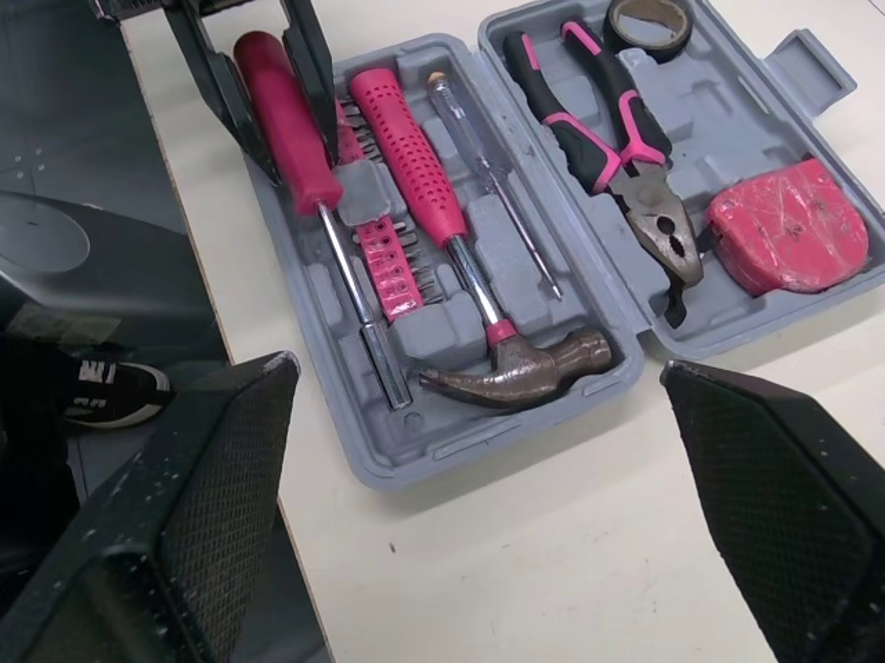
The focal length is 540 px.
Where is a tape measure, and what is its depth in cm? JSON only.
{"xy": [788, 228], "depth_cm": 23.1}
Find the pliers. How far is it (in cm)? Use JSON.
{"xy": [622, 166], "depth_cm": 25.0}
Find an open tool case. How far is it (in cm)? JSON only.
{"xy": [416, 463], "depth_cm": 19.7}
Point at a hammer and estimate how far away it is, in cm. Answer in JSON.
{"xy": [408, 158], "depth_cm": 24.7}
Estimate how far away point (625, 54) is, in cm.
27.1
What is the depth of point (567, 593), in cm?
20.0
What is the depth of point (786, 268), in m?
0.224
